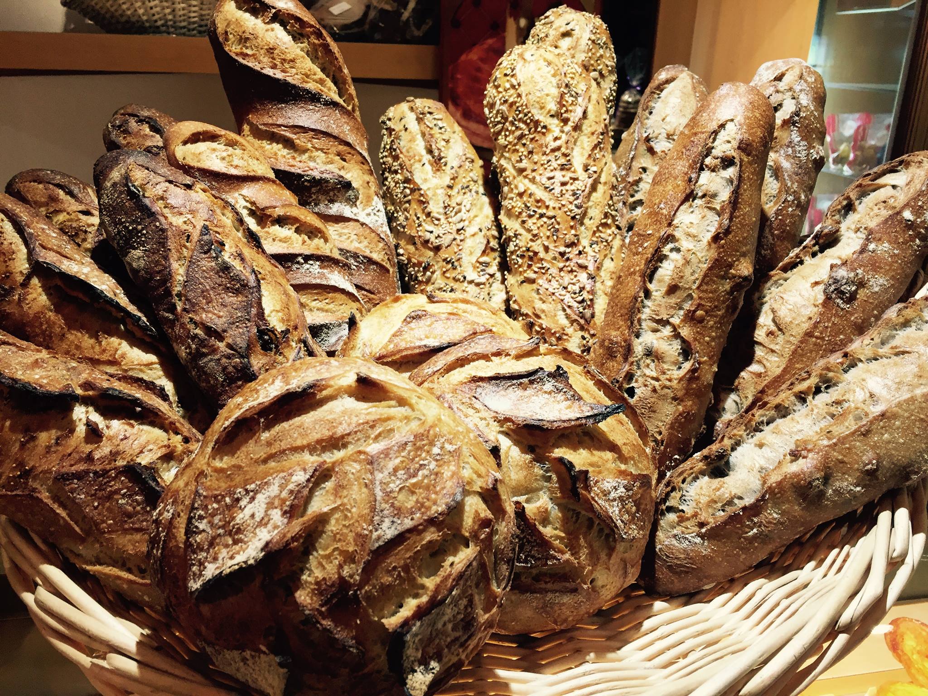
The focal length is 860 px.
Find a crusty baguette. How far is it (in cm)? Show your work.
Position in the image: (689, 269)
Edge pixels: (662, 472), (737, 83)
Span in pixels = √((737 - 662)² + (472 - 83)²) = 396 px
Real span ≈ 26.0 cm
Distance = focal length · real span / span in pixels = 860 · 26.0 / 396 = 56.5 cm
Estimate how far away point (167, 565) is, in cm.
39.4
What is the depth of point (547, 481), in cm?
45.5
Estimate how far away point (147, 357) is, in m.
0.509
